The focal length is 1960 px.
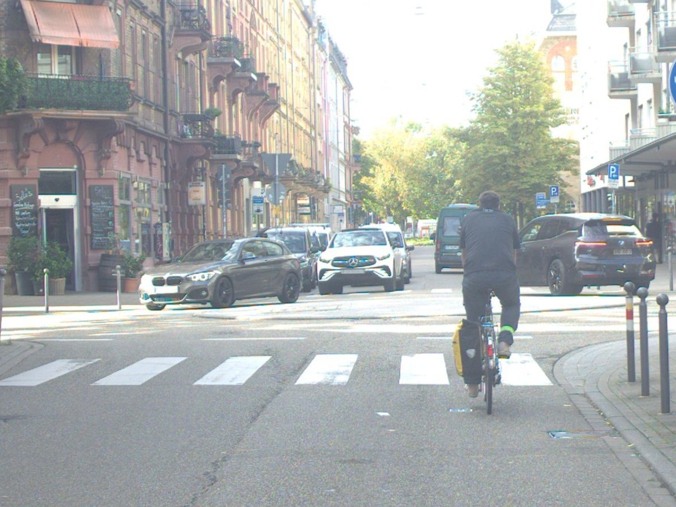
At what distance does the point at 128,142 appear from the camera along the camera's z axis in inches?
1975

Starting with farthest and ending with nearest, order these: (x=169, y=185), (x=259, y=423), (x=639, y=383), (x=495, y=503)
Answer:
(x=169, y=185), (x=639, y=383), (x=259, y=423), (x=495, y=503)

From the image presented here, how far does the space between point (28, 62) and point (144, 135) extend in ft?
27.7

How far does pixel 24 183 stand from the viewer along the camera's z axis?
159 feet

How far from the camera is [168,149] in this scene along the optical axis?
57.5 m

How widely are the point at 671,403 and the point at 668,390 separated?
1102 mm

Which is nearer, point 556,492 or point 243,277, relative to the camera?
point 556,492

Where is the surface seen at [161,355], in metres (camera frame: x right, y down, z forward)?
(-2.10, 1.20, 23.42)

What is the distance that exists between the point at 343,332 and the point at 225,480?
49.5ft

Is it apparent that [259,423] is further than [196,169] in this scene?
No

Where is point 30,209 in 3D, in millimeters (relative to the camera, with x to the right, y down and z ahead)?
(-7536, -1066, 48430)

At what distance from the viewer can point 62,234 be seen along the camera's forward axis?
48322 millimetres

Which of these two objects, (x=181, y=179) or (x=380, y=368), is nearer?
(x=380, y=368)

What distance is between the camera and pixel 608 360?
21.8m

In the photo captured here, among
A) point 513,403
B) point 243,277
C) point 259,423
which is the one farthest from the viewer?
point 243,277

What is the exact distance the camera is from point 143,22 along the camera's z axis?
173ft

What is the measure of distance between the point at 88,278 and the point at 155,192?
5825 millimetres

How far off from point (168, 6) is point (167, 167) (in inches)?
188

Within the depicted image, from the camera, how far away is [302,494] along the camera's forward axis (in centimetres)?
1154

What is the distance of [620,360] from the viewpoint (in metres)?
21.6

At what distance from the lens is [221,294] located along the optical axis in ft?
126

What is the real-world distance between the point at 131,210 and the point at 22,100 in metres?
6.76

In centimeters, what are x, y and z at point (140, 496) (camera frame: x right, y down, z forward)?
(-115, 141, 1150)
